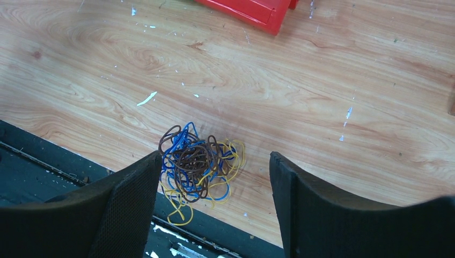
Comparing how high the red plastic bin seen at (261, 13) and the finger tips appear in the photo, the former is higher.
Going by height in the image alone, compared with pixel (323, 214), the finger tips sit higher.
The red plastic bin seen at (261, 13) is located 19.8 centimeters from the end effector's fingertips.
